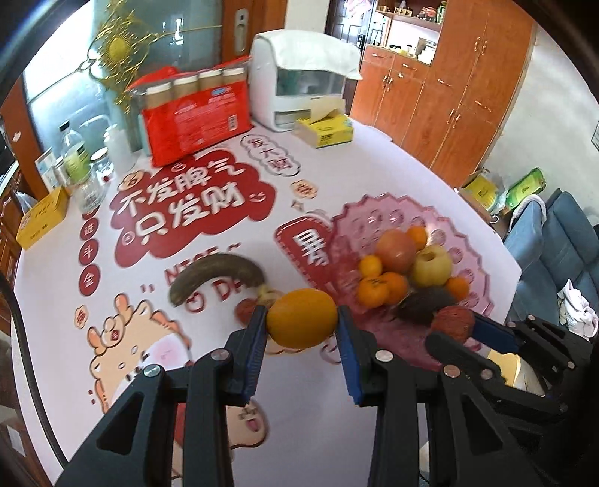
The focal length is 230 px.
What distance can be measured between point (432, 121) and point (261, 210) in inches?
71.76

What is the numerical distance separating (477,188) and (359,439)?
1860mm

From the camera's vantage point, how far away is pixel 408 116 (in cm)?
155.3

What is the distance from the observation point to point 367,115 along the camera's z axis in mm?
1893

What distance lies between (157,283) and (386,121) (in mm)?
2201

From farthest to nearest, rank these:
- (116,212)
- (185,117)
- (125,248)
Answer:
1. (185,117)
2. (116,212)
3. (125,248)

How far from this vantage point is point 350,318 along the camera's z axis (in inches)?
4.06

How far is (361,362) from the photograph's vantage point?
0.075m

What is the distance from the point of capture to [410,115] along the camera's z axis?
153.1 cm

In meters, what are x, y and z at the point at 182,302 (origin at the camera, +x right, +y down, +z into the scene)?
(-0.151, 0.064, 0.271)

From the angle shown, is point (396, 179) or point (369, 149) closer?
point (396, 179)

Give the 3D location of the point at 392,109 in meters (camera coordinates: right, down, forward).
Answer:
(0.845, -1.297, 1.645)

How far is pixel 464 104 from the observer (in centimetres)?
108.4

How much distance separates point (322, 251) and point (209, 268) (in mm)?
169

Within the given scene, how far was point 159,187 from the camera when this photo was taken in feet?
1.328

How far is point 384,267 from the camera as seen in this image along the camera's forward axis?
0.991ft

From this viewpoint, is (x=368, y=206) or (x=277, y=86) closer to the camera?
(x=368, y=206)

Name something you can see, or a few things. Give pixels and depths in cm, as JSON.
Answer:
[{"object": "dark banana", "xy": [215, 275], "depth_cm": 29.0}, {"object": "counter", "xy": [225, 157], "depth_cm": 48.1}, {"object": "orange", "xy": [301, 318], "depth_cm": 10.6}]
